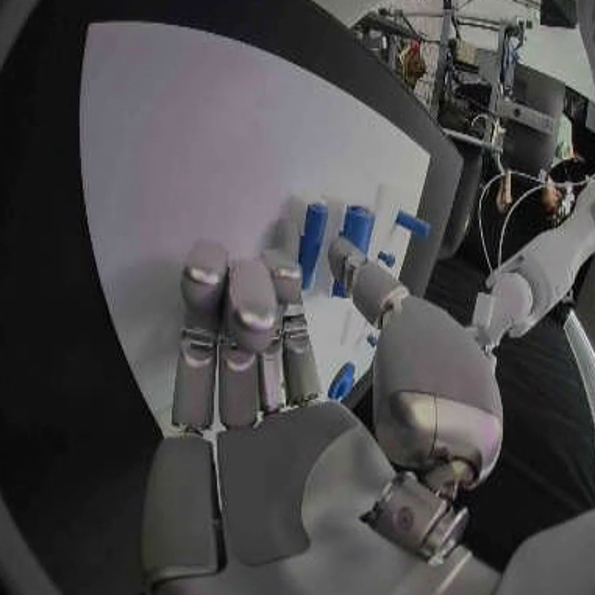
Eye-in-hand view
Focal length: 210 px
is pixel <295, 46> further away than 40 mm from cam
True or false? -> True
Which is nearer to the camera, would you say: pixel <334, 158> or pixel <153, 191>? -> pixel <153, 191>
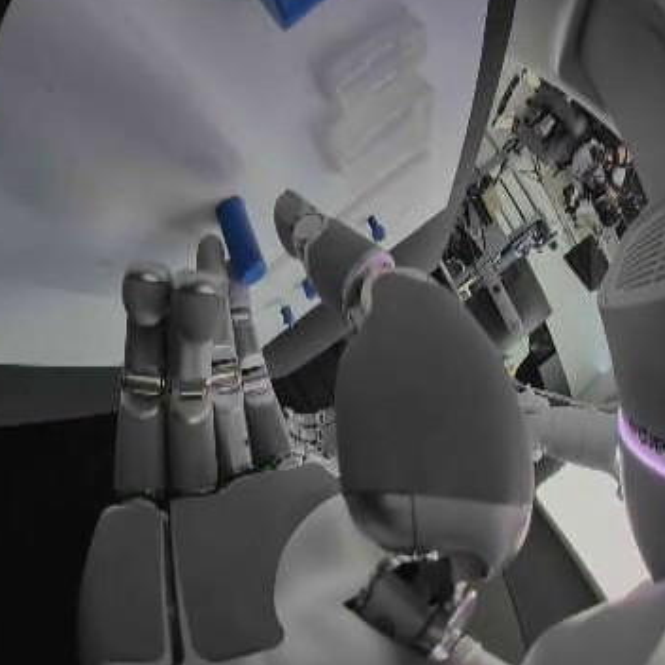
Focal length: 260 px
is pixel <184, 131> further away than 40 mm from cam
True or false? -> True
Which is nearer to the camera, would you say: pixel <244, 84> or pixel <237, 186>? -> pixel <244, 84>
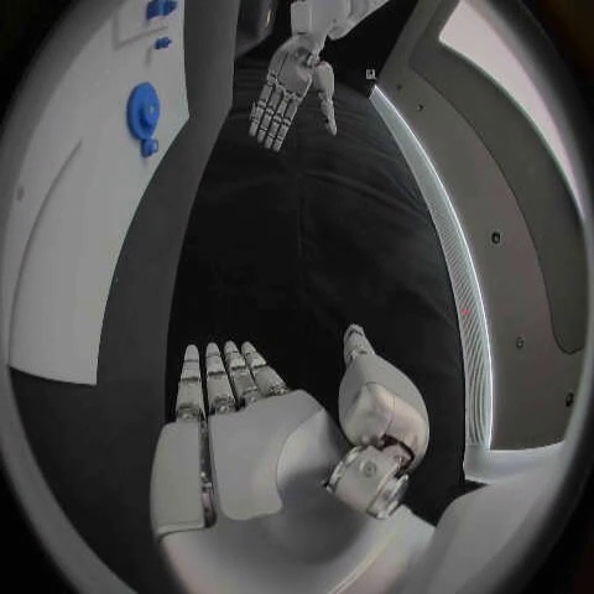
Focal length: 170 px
is pixel <334, 176> further away than 700 mm from cam
True or false? -> True
Which is nearer to the camera, would you say: pixel <162, 147> or pixel <355, 152>? -> pixel <162, 147>
